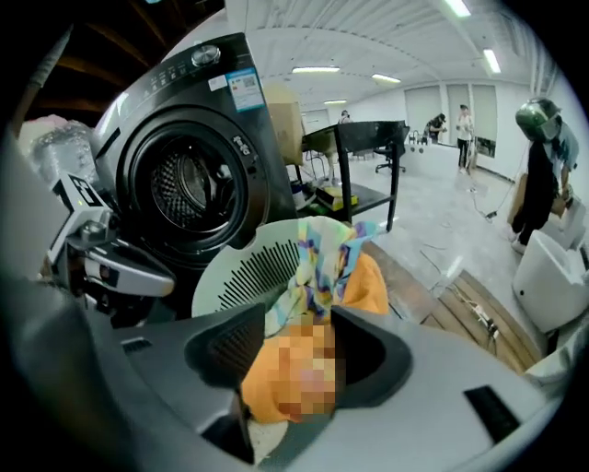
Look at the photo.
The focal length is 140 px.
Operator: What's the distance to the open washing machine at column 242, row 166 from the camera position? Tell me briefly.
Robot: Depth: 31.5 centimeters.
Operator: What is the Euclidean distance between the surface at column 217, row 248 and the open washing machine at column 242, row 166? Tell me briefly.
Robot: I'd say 27.8 centimeters.
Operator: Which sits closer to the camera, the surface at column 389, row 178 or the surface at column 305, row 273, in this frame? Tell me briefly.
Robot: The surface at column 305, row 273 sits closer.
